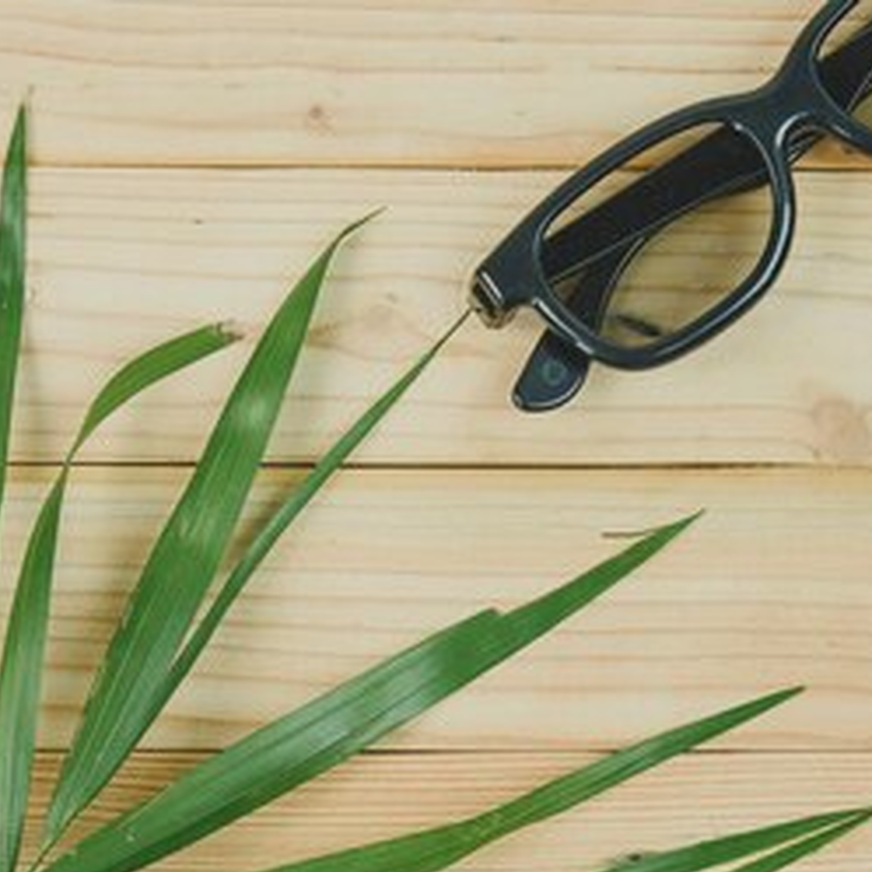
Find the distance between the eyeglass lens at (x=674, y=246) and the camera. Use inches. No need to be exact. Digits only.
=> 31
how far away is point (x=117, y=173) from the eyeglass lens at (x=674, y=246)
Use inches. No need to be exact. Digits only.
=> 5
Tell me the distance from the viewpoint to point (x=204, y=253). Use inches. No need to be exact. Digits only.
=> 31
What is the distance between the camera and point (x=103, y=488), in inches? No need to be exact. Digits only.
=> 30
